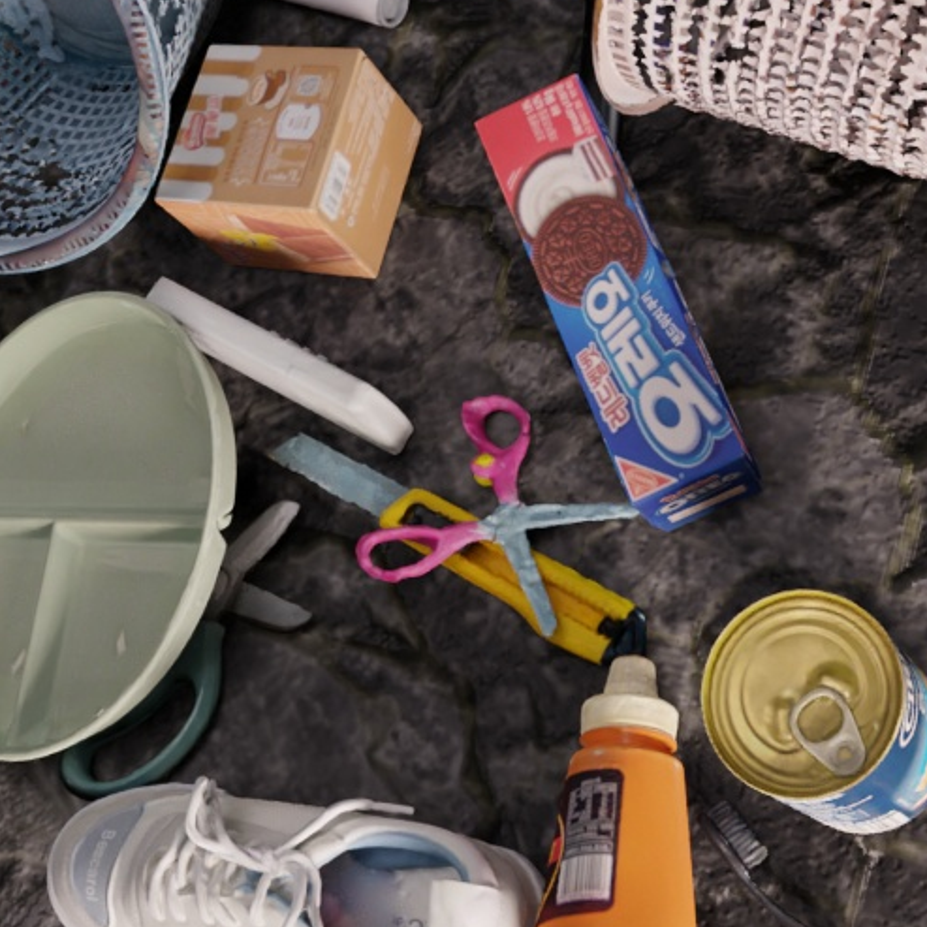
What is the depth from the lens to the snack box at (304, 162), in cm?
89.0
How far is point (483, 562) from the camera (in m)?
0.798
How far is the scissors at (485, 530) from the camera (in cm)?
78.9
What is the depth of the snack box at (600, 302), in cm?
78.9
